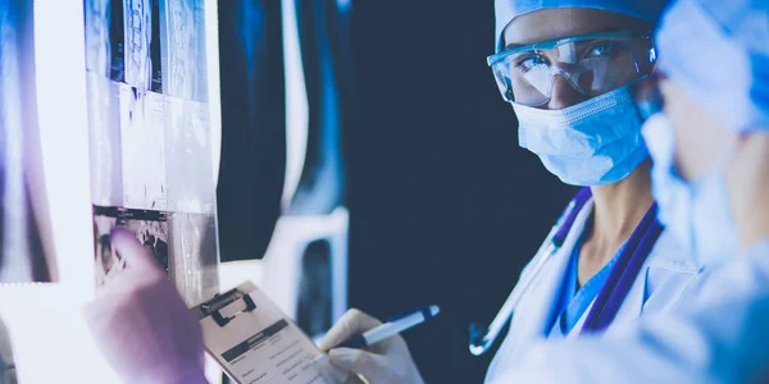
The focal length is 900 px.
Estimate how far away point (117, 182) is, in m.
0.87
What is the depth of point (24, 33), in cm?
80.1
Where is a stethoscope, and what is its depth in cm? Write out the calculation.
Pixel: (604, 296)
Endpoints: (471, 337), (660, 227)
Size in pixels = sqrt((660 - 471)^2 + (337 - 227)^2) = 219 px
Physical size: about 27.9 cm
Depth = focal length * physical size / size in pixels = 900 * 27.9 / 219 = 114.7 cm
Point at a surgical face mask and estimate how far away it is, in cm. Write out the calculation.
Pixel: (691, 197)
Endpoints: (649, 118), (723, 260)
Size in pixels = sqrt((723 - 649)^2 + (260 - 118)^2) = 160 px
Physical size: about 14.8 cm
Depth = focal length * physical size / size in pixels = 900 * 14.8 / 160 = 83.2 cm
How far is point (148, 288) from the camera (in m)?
0.94
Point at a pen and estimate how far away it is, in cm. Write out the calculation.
Pixel: (392, 327)
Endpoints: (337, 347), (438, 307)
Size in pixels = sqrt((438 - 337)^2 + (347 - 307)^2) = 109 px
Physical size: about 14.0 cm
Depth = focal length * physical size / size in pixels = 900 * 14.0 / 109 = 115.6 cm
